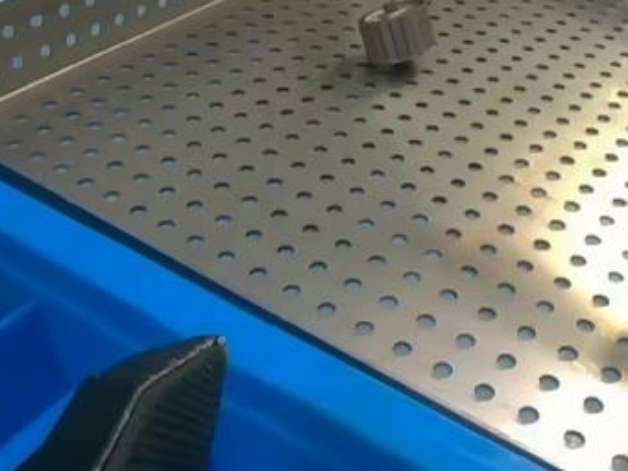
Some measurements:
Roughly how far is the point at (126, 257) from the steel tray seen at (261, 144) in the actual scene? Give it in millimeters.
154 mm.
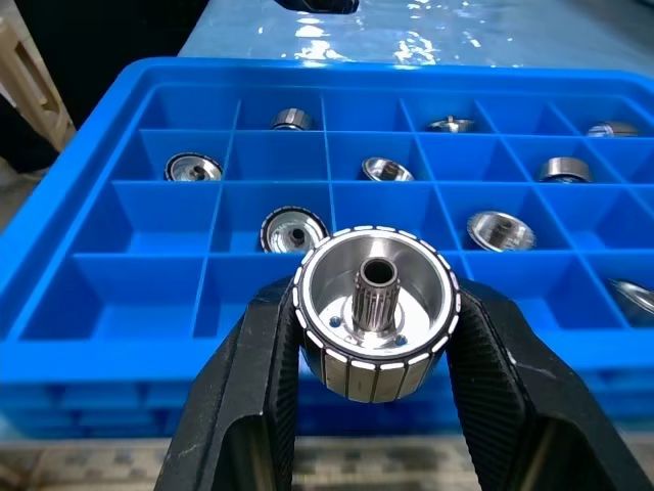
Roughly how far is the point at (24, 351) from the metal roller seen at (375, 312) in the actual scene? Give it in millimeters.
104 mm.
